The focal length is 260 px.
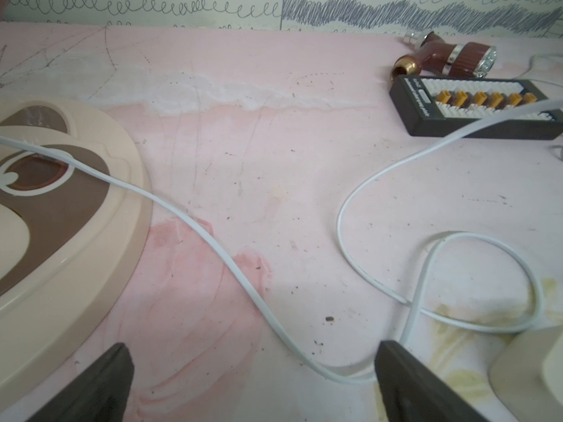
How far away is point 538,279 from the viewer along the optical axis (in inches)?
7.38

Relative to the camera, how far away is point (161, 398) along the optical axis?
12.0cm

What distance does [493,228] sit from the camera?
207 millimetres

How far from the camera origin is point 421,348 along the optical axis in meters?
0.152

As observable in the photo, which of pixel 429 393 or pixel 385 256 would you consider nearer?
pixel 429 393

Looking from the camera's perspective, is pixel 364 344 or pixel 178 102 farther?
pixel 178 102

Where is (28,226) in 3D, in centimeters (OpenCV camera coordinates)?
(-13.7, 0.8, 12.5)

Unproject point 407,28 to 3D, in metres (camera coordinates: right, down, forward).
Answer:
(0.184, -0.255, 0.404)

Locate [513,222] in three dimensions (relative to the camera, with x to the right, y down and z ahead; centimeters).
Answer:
(17.2, 0.8, 21.2)

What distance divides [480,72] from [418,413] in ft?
1.072

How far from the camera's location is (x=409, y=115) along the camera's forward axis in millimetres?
255

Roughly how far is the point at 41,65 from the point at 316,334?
1.182 ft

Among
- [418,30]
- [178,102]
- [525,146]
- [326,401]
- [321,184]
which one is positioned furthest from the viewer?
[418,30]

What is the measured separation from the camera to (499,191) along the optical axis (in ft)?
0.750

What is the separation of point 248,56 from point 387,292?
278 mm

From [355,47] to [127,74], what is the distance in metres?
0.278

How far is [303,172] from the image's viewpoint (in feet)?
0.696

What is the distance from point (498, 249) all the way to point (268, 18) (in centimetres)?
36.8

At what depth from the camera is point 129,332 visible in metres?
0.132

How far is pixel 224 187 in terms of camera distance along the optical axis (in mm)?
193

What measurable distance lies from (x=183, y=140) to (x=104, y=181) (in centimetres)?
8.1

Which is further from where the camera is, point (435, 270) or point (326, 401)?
point (435, 270)

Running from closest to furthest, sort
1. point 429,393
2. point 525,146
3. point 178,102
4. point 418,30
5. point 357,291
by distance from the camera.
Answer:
1. point 429,393
2. point 357,291
3. point 178,102
4. point 525,146
5. point 418,30
